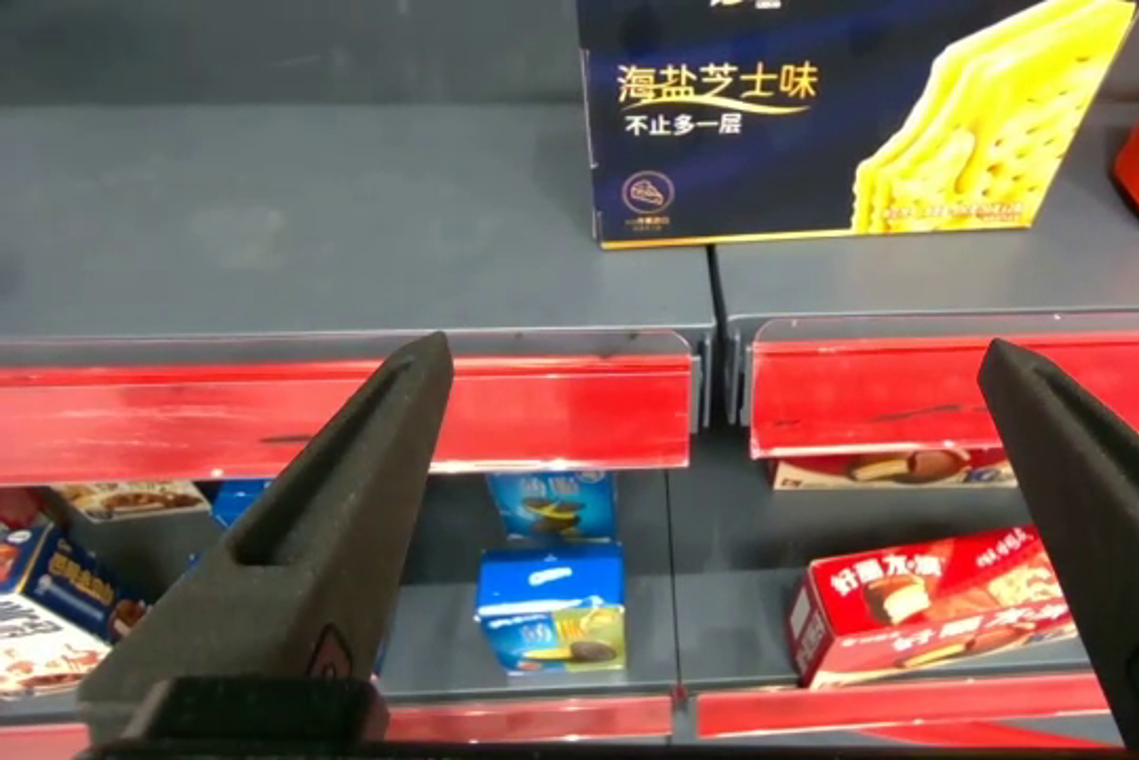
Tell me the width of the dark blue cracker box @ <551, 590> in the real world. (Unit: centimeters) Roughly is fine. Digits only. 9
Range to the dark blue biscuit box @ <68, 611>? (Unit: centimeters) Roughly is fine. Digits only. 43
